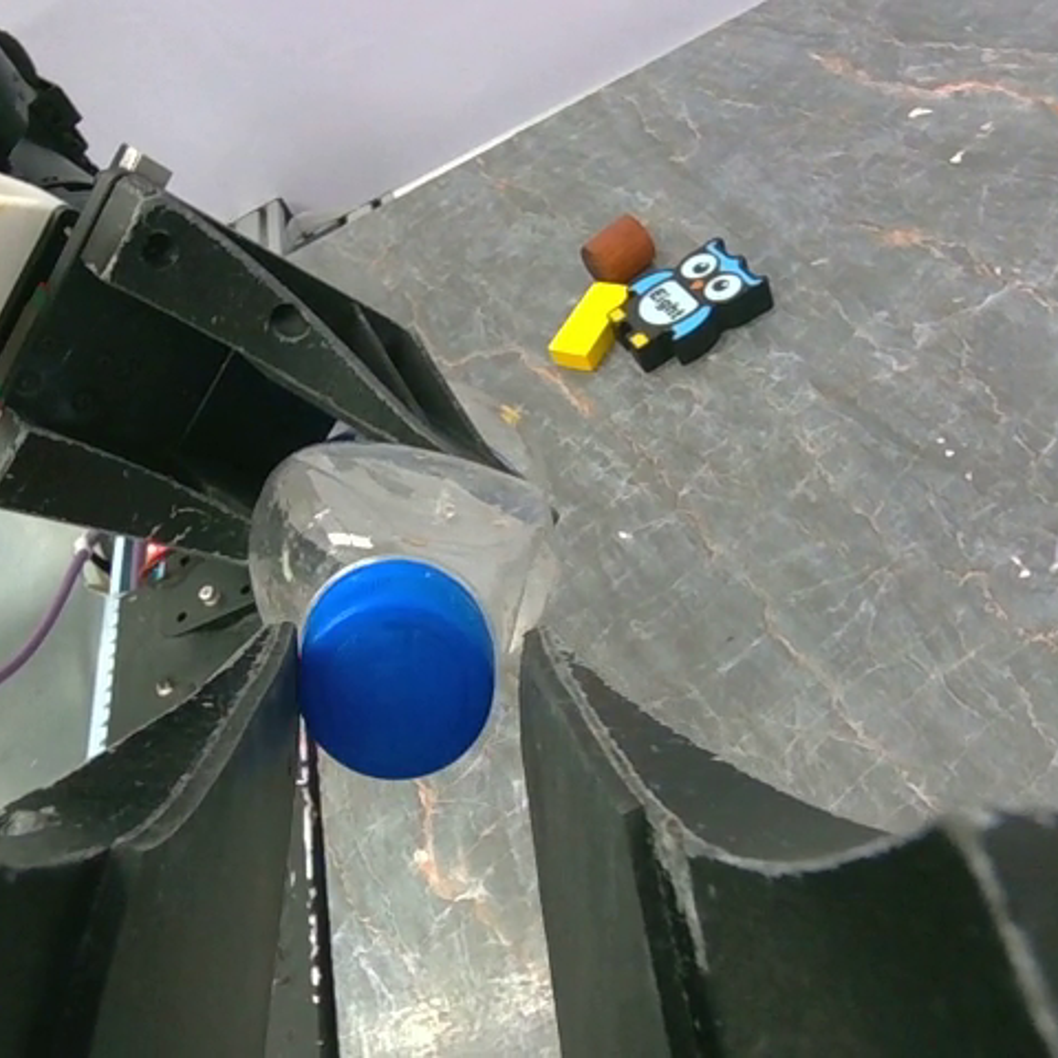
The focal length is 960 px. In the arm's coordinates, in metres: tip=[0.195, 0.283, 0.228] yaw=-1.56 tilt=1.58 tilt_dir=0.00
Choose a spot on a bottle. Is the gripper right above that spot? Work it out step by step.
Bottle: pixel (402, 560)
Where the gripper would land: (410, 639)
Error right in the picture ≈ 0.002 m
Error up in the picture ≈ 0.009 m
Picture right, in the arm's axes = (cos(yaw), sin(yaw)) = (cos(-1.56), sin(-1.56)) = (0.011, -1.000)
Picture up, in the arm's axes = (-sin(yaw), cos(yaw)) = (1.000, 0.011)
Move = error right × picture right + error up × picture up = 0.002 × (0.011, -1.000) + 0.009 × (1.000, 0.011) = (0.009, -0.002) m
Target = tip + move = (0.195, 0.283) + (0.009, -0.002) = (0.204, 0.281) m
Distance to move = √(0.009² + (-0.002)²) = 0.009 m
Lined up (within 0.02 m)? 0.009 < 0.02, so yes
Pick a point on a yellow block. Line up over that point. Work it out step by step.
Yellow block: pixel (585, 340)
Where the gripper would land: (410, 639)
Error right in the picture ≈ 0.001 m
Error up in the picture ≈ 0.304 m
Picture right, in the arm's axes = (cos(yaw), sin(yaw)) = (cos(-1.56), sin(-1.56)) = (0.011, -1.000)
Picture up, in the arm's axes = (-sin(yaw), cos(yaw)) = (1.000, 0.011)
Move = error right × picture right + error up × picture up = 0.001 × (0.011, -1.000) + 0.304 × (1.000, 0.011) = (0.304, 0.002) m
Target = tip + move = (0.195, 0.283) + (0.304, 0.002) = (0.499, 0.285) m
Distance to move = √(0.304² + 0.002²) = 0.304 m
Lined up before moving (within 0.02 m)? 0.304 ≥ 0.02, so no
